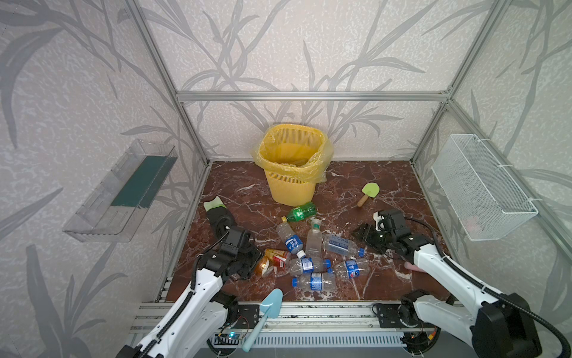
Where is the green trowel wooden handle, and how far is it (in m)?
(372, 189), 1.107 m
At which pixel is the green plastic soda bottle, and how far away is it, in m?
(309, 209), 0.973 m
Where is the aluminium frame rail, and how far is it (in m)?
(181, 96), 0.961 m
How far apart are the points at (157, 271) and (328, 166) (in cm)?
79.8
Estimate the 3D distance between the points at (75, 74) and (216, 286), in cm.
64.3
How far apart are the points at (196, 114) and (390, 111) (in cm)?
93.6
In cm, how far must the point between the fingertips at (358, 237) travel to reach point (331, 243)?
10.7
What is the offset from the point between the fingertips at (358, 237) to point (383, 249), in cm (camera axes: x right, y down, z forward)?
4.6, 0.1, -13.6
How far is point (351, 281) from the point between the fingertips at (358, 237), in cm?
16.1
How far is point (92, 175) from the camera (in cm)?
60.4
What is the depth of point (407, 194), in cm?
109.8
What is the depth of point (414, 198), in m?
1.082
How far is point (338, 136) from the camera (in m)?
1.179
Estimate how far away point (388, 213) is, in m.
0.673
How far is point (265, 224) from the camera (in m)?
0.986
